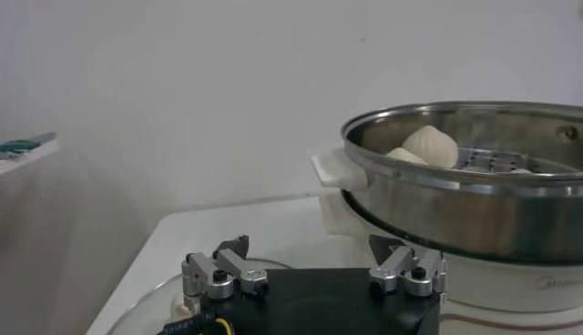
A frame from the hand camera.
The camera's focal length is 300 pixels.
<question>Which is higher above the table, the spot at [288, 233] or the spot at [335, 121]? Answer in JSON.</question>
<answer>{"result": "spot at [335, 121]"}</answer>
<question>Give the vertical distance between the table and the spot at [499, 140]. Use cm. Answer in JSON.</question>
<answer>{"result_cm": 16.9}</answer>
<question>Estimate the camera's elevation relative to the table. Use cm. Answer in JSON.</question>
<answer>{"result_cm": 31.3}</answer>
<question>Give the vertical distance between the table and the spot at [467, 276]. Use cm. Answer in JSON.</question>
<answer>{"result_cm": 12.6}</answer>
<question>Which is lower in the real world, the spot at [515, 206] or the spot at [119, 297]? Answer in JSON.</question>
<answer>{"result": "spot at [119, 297]"}</answer>
